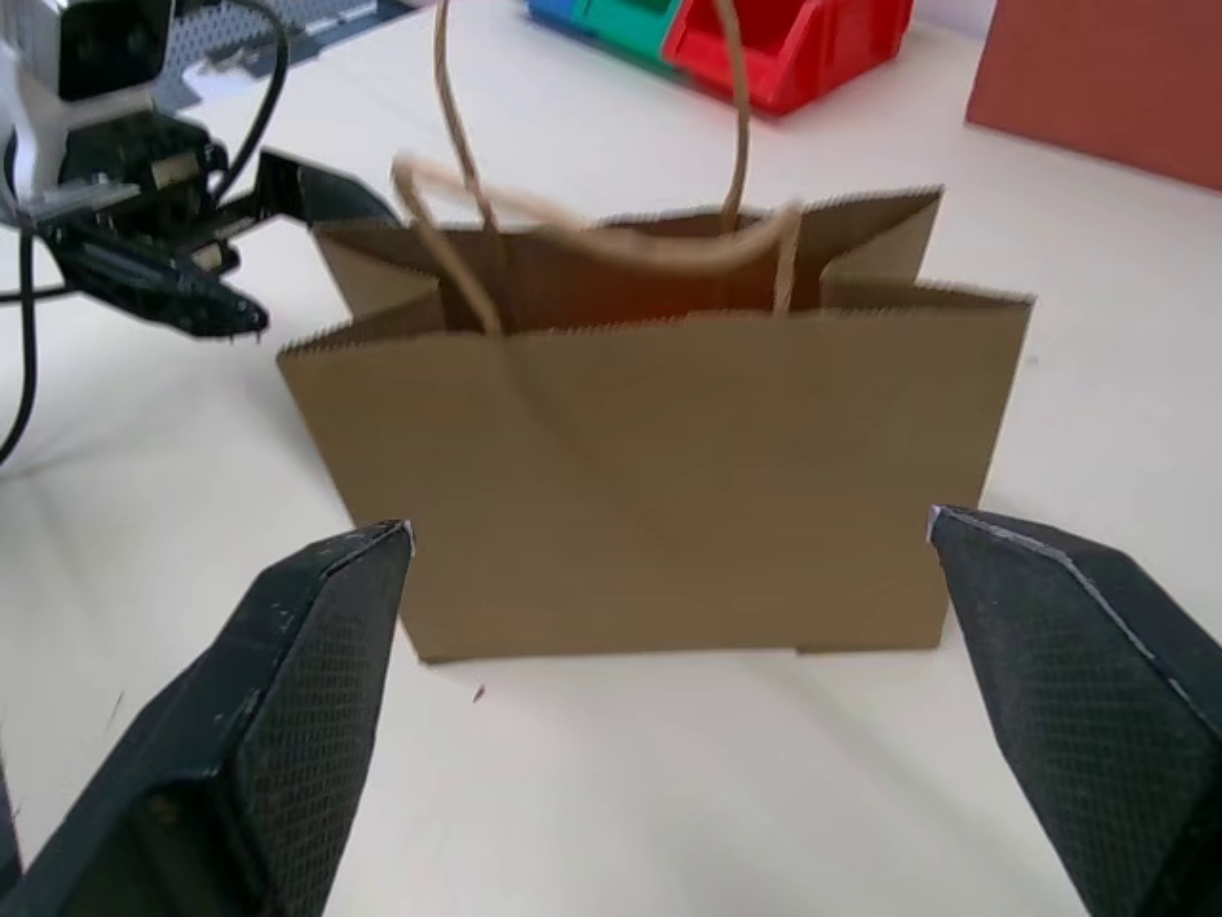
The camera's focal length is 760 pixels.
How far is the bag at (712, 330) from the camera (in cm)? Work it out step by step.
Actual size ~ 18.1 cm
Opposite edges: (338, 330), (1024, 330)
Size in the image = 1024 - 338 = 686 px
Depth = focal length * actual size / size in the image = 760 * 18.1 / 686 = 20.1 cm
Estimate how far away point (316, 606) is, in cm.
7.1
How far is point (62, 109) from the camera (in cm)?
25.5
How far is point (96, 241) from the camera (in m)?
0.26
